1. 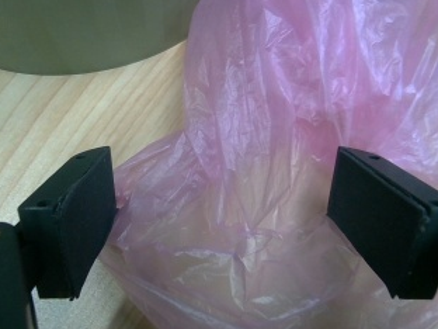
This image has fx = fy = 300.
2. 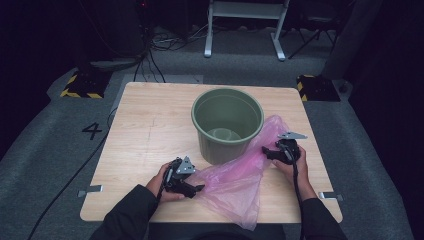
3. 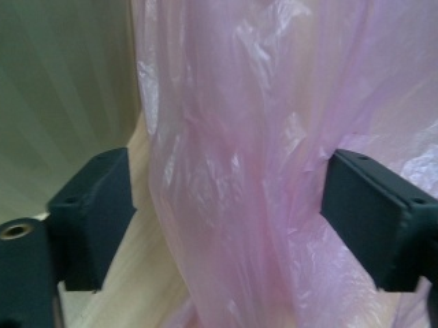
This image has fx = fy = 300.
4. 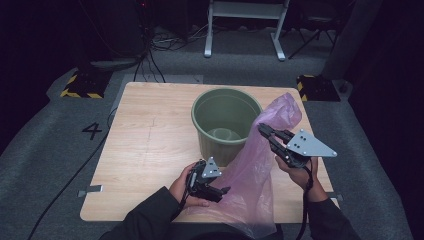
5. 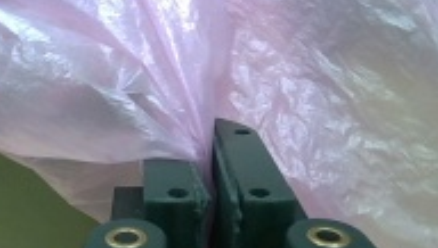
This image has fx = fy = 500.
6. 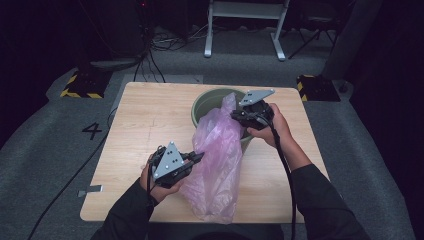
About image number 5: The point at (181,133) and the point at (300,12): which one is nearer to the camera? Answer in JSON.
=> {"answer": "point at (181,133)"}
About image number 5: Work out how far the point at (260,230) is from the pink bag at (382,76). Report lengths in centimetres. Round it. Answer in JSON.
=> {"answer_cm": 8}
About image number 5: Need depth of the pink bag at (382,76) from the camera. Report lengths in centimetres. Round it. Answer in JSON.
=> {"answer_cm": 14}
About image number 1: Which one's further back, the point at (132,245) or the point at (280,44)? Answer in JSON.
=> {"answer": "point at (280,44)"}
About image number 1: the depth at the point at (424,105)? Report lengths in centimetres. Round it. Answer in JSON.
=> {"answer_cm": 12}
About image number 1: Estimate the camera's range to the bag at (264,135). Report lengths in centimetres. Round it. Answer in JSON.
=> {"answer_cm": 11}
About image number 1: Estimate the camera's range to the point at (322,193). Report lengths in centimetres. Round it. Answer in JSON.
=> {"answer_cm": 10}
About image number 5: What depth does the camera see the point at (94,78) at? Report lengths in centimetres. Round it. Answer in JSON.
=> {"answer_cm": 10}
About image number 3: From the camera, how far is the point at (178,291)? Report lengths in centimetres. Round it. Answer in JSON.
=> {"answer_cm": 13}
